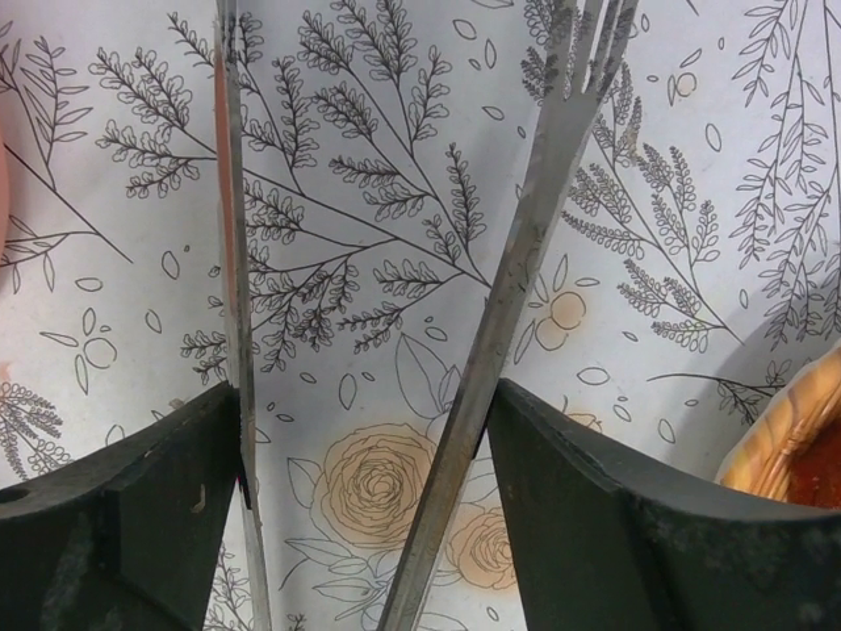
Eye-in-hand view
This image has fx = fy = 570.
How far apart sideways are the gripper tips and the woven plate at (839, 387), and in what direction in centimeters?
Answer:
right: 12.7
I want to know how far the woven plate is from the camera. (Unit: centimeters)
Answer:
15.0
